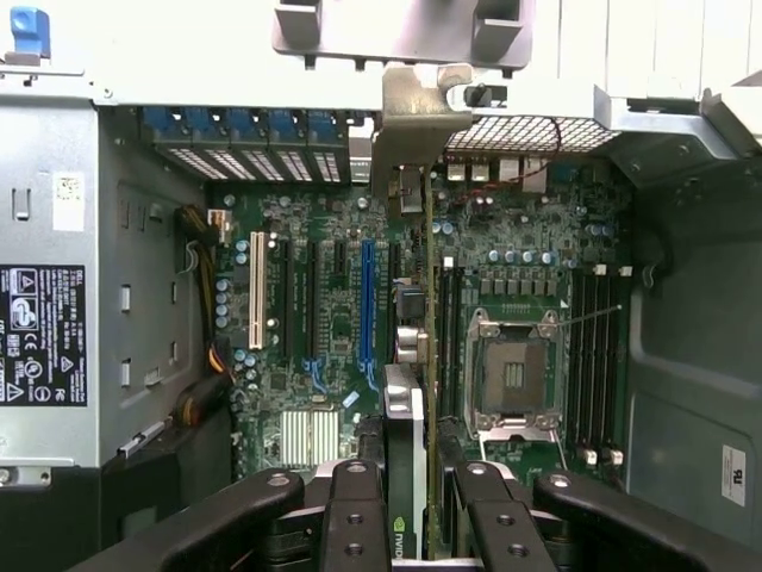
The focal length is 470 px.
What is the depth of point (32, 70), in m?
0.204
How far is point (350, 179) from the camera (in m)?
0.337
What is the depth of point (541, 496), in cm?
9.9
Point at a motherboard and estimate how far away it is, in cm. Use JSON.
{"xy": [322, 265], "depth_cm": 35.6}
